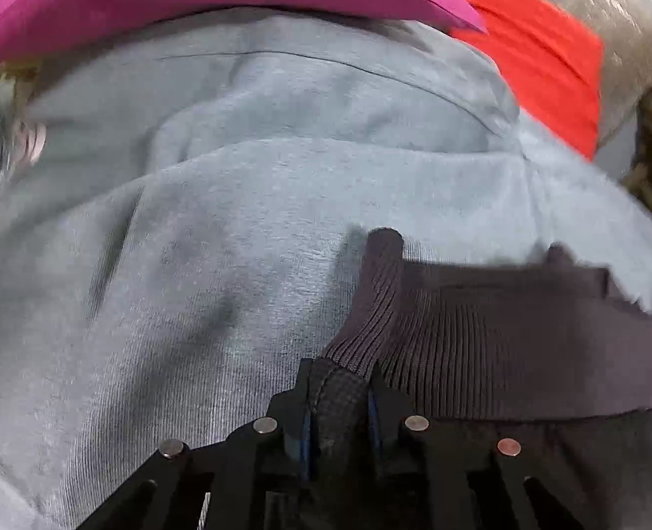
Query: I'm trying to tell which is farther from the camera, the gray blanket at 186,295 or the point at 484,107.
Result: the point at 484,107
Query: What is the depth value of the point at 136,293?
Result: ~4.9 inches
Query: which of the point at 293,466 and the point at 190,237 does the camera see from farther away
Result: the point at 190,237
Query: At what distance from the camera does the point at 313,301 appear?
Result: ~5.7 inches
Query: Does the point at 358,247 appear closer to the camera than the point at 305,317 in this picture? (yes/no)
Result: no
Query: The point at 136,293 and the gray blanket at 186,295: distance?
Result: ~1.0 inches
